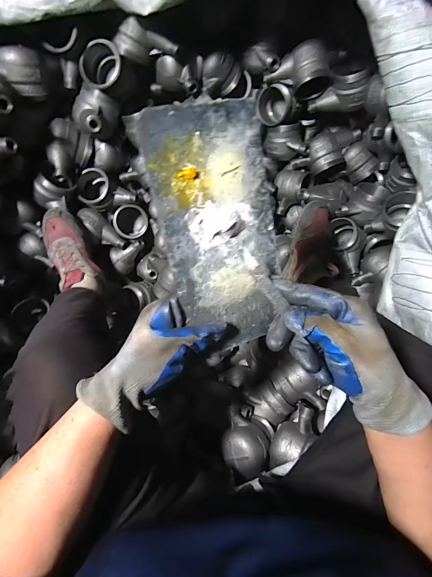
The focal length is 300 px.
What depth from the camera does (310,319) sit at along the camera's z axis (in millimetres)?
274

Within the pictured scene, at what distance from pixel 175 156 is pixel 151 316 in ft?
0.482

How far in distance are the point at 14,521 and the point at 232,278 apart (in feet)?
0.893

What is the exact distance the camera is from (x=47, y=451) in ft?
0.850

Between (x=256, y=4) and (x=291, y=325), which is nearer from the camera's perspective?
(x=291, y=325)

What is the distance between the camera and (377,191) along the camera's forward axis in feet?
2.252

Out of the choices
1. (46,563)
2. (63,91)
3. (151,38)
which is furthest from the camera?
(63,91)

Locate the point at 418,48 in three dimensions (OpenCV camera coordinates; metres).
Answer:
(0.256, -0.303, 0.379)

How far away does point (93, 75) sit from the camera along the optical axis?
0.574 m

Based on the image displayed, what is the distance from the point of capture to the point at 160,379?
270 mm

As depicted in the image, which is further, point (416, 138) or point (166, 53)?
point (166, 53)

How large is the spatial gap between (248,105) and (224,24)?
1.408 ft

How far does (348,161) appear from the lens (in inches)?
27.93

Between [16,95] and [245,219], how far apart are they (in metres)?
0.507

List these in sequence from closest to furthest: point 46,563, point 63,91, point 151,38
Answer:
point 46,563 < point 151,38 < point 63,91

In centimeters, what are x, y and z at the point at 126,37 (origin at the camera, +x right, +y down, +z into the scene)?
(-15.9, -44.2, 52.8)

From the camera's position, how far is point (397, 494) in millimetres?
280

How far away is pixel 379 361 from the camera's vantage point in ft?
0.832

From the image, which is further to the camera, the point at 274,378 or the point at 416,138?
the point at 274,378

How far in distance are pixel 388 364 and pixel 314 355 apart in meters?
0.062

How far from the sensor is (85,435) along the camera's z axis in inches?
10.19

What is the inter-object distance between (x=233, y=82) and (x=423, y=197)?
45.5 centimetres

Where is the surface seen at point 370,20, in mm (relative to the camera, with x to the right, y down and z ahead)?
(205, -355, 398)
